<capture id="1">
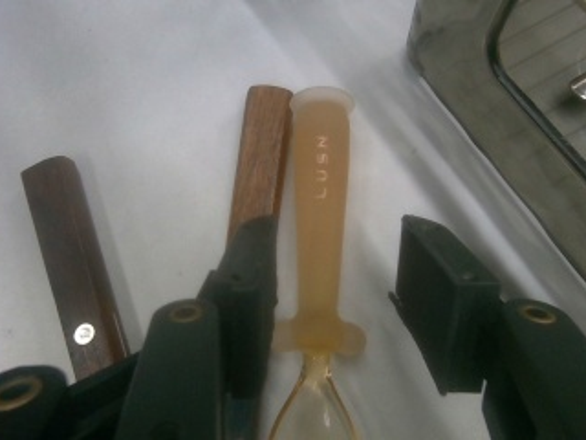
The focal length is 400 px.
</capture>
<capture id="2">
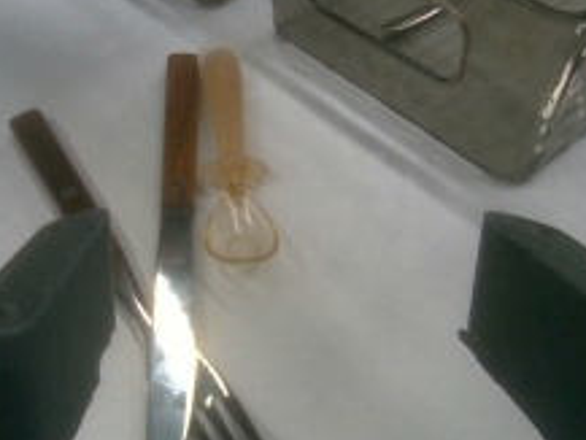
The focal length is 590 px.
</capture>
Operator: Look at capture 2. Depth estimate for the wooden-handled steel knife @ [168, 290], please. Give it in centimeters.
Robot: 20.6
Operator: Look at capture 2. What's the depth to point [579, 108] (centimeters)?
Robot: 22.4
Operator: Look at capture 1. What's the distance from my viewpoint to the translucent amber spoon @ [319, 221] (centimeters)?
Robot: 11.9
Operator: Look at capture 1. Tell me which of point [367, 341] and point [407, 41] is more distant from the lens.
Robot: point [407, 41]
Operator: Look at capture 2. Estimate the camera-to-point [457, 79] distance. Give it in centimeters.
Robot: 22.2
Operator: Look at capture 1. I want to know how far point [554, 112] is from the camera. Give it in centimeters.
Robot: 13.1
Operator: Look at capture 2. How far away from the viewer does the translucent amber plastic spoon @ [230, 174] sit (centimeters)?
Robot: 23.3
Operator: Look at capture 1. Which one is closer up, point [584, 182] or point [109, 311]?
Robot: point [584, 182]
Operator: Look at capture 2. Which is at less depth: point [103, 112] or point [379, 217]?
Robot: point [379, 217]
